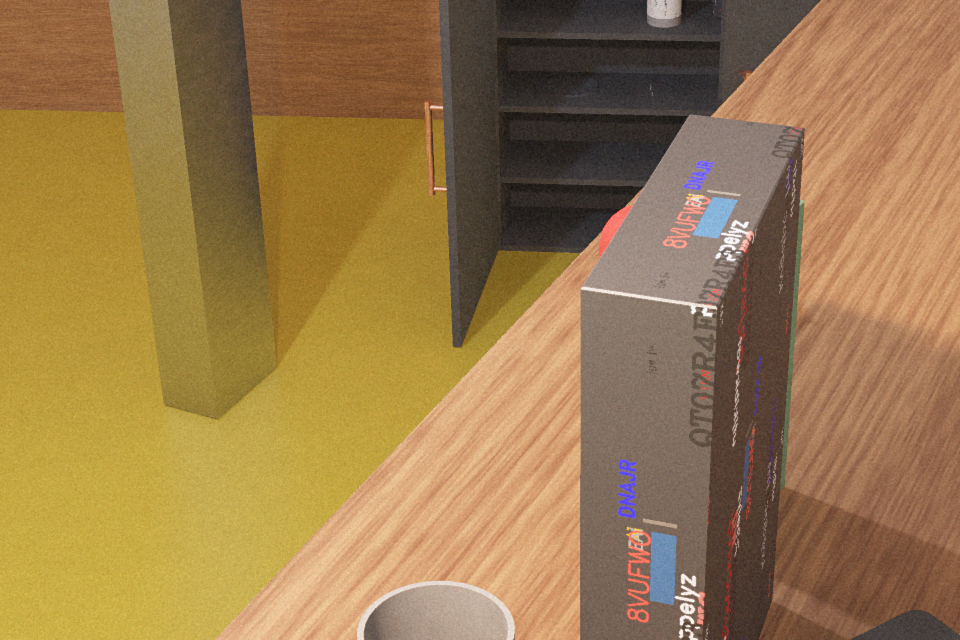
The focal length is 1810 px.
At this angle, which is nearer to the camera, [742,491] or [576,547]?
[742,491]

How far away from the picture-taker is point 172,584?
2435mm

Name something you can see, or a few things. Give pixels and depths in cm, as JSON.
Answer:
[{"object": "box", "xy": [689, 390], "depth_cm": 74.9}]

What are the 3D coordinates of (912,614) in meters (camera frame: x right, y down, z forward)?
(0.238, 0.162, 0.993)

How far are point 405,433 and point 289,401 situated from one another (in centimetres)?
20.9

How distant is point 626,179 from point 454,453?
2032mm

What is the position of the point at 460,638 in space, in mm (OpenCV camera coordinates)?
(-10, 158, 894)

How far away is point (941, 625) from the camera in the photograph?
0.98 metres

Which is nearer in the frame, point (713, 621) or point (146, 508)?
point (713, 621)

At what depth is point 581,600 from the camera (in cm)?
82.4

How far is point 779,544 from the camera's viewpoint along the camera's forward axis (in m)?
1.06

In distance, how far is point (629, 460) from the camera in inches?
30.58

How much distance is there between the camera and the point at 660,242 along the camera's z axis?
2.541ft

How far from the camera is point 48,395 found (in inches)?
112.47

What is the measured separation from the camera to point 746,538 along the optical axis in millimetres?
892

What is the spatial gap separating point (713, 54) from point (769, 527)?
7.526 feet

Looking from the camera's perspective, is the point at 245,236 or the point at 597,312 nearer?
the point at 597,312

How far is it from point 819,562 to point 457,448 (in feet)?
0.81
